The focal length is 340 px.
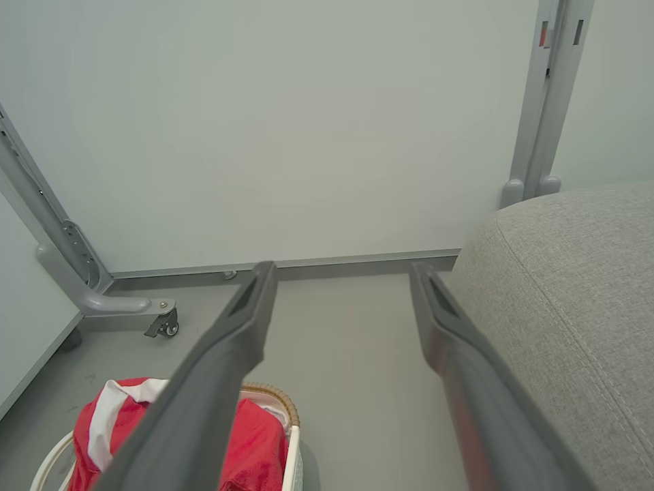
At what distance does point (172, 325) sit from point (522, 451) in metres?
0.791

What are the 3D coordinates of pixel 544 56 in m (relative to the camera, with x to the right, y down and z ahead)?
(0.354, -0.306, 0.524)

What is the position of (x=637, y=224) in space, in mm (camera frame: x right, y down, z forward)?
(287, -20, 296)

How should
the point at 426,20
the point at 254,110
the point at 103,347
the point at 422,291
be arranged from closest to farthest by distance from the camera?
the point at 422,291 < the point at 426,20 < the point at 254,110 < the point at 103,347

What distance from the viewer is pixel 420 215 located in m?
0.701

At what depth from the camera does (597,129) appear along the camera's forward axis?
0.578 meters

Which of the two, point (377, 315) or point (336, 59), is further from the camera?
point (377, 315)

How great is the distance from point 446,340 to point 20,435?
86.3cm

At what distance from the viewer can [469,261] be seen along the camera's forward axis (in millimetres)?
396

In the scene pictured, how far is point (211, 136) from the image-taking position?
0.628m

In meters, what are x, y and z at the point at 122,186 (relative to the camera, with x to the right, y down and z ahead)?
(-0.429, -0.124, 0.699)

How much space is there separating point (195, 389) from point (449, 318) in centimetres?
6.0

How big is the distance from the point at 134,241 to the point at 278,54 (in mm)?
534

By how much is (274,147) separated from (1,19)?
19.35 inches

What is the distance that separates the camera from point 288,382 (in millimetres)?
613

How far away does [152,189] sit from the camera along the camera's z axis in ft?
2.300

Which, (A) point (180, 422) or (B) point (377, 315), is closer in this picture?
(A) point (180, 422)

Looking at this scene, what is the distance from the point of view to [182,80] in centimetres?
57.1

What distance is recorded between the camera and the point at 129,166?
26.45 inches

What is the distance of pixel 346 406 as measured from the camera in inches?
22.06

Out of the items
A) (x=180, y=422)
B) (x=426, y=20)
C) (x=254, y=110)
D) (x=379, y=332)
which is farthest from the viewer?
(x=379, y=332)

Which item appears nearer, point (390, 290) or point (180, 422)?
point (180, 422)

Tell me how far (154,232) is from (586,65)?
89.4cm
